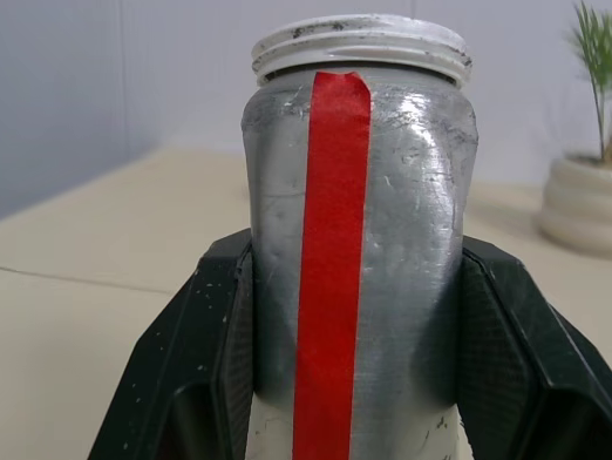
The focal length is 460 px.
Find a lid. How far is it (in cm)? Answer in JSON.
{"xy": [395, 39], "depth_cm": 7.8}
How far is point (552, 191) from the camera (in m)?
0.44
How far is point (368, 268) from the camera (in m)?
0.07
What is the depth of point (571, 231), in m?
0.42
